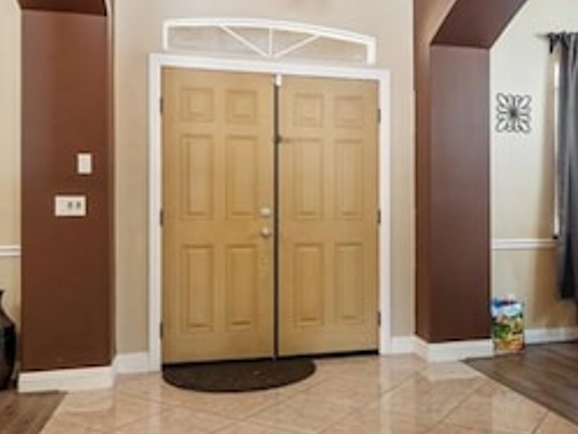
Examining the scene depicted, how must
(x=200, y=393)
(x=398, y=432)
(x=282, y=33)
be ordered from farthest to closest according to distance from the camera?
(x=282, y=33)
(x=200, y=393)
(x=398, y=432)

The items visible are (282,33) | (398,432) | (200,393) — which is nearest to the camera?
(398,432)

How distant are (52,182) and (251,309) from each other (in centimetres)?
151

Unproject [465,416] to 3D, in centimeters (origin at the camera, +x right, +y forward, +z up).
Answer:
(94, 305, -104)

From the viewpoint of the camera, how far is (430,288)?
4.13 meters

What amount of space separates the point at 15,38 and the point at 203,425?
267 centimetres

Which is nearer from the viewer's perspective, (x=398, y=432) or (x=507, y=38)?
(x=398, y=432)

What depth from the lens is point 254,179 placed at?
167 inches

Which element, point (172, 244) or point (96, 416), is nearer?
point (96, 416)

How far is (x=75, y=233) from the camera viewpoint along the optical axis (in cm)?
378

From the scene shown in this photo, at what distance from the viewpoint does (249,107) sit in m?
4.22

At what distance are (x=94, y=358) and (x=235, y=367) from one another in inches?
34.7

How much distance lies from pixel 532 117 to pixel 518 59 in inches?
18.8

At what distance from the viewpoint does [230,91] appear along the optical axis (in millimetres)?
4201

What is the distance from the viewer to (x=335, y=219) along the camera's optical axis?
4345mm

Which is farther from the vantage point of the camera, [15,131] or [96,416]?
[15,131]

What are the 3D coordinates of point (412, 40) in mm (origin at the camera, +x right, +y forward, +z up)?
(947, 4415, 1322)

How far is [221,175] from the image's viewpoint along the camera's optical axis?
166 inches

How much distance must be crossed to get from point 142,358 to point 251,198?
1.27m

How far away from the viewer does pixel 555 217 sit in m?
4.59

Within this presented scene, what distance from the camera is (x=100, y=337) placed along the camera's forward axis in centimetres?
379

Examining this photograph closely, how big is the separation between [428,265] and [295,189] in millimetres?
1080

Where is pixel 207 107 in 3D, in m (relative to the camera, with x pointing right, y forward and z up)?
(-0.52, 4.18, 0.74)
